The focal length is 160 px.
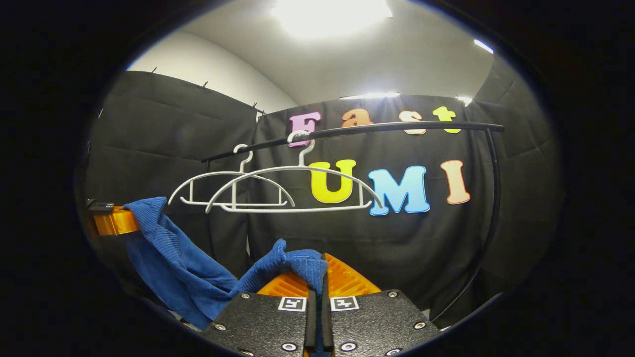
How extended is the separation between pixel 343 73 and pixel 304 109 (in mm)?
1460

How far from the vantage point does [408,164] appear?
83.6 cm

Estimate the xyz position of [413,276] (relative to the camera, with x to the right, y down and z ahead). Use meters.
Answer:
(0.566, 0.635, 0.656)

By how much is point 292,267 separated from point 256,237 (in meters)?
1.103

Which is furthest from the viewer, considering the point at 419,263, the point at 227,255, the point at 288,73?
the point at 288,73

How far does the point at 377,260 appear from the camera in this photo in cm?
76.4

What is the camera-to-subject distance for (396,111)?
3.099ft

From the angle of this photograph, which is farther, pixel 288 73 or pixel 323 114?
pixel 288 73

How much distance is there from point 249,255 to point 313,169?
3.601 ft

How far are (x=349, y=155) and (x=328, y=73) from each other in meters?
1.921

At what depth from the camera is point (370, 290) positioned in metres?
0.074

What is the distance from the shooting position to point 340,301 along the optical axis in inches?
2.46

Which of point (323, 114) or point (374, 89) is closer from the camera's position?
point (323, 114)

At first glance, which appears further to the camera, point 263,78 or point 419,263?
point 263,78

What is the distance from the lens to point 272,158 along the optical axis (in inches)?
48.13

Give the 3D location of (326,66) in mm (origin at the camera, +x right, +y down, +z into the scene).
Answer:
(110, -1929, 1736)

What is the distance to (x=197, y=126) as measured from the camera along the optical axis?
819mm

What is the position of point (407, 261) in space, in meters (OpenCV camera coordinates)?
(0.508, 0.515, 0.698)

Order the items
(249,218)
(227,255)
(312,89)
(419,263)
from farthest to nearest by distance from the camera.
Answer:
1. (312,89)
2. (249,218)
3. (227,255)
4. (419,263)

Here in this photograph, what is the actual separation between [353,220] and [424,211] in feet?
1.366

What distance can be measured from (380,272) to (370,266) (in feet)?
0.278

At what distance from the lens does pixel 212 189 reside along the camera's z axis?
87.8 centimetres

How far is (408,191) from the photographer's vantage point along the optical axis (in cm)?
80.1
